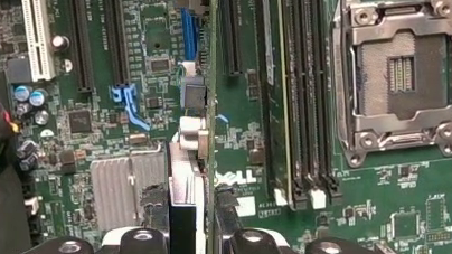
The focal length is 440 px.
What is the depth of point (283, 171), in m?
0.228
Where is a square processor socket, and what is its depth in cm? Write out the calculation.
Pixel: (396, 49)
Endpoints: (396, 0), (405, 147)
Size in the image = sqrt((405 - 396)^2 + (147 - 0)^2) = 147 px
Physical size ≈ 8.4 cm
Depth = focal length * physical size / size in the image = 440 * 8.4 / 147 = 25.1 cm
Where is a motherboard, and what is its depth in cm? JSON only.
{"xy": [345, 88], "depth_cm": 24.0}
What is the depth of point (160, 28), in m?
0.241
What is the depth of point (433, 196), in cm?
26.0
